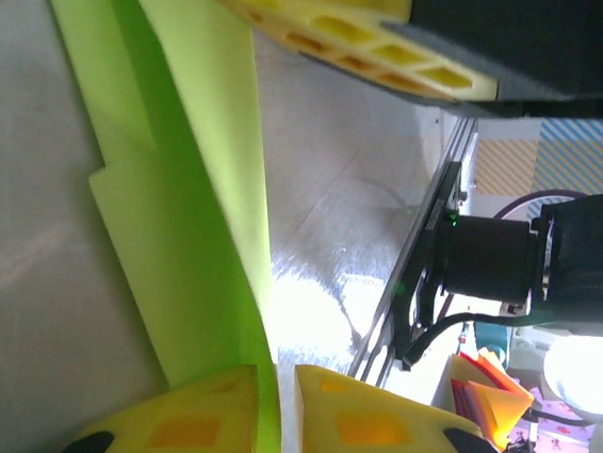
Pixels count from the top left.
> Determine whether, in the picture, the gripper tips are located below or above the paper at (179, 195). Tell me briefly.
The gripper tips appear below the paper at (179, 195) in the picture.
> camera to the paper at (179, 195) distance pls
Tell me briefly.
Roughly 7.5 centimetres from the viewpoint.
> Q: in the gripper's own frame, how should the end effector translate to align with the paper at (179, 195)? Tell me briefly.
It needs 1.7 centimetres to the left and 4.5 centimetres up.
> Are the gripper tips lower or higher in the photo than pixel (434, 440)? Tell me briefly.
In the photo, the gripper tips appear higher than pixel (434, 440).
